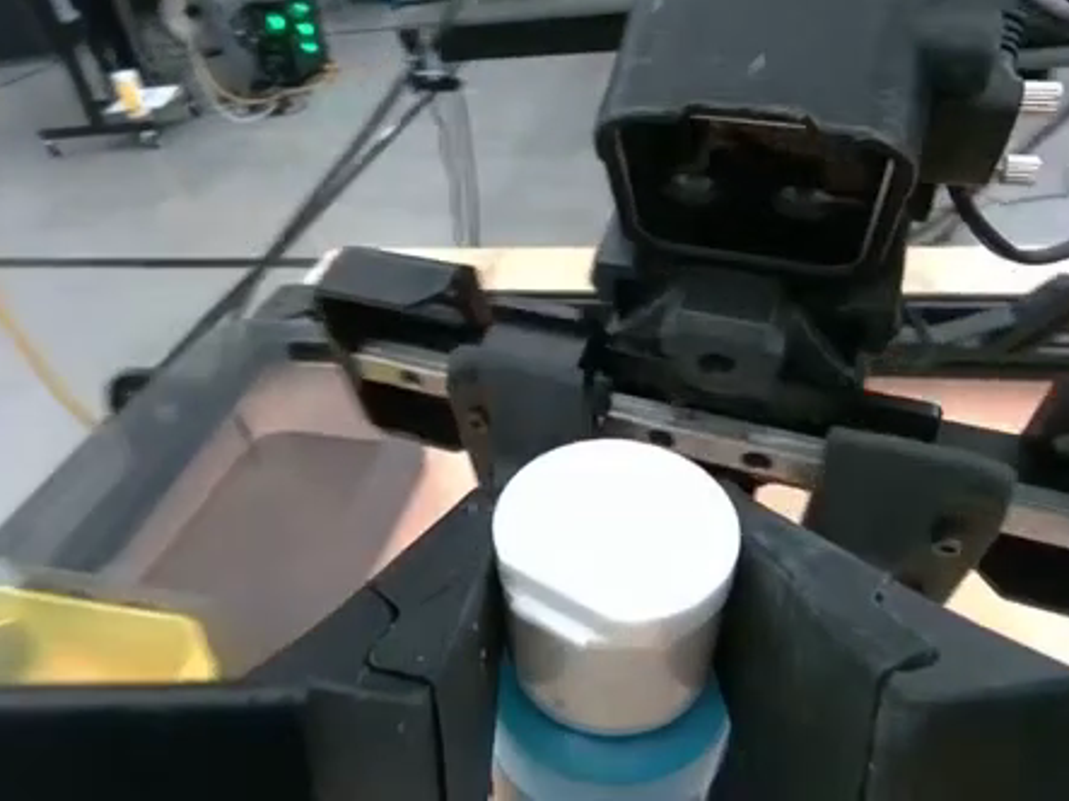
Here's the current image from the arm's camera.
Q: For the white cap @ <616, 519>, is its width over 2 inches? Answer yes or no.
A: no
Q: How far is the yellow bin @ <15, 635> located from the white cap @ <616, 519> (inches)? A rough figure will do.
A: They're about 14 inches apart.
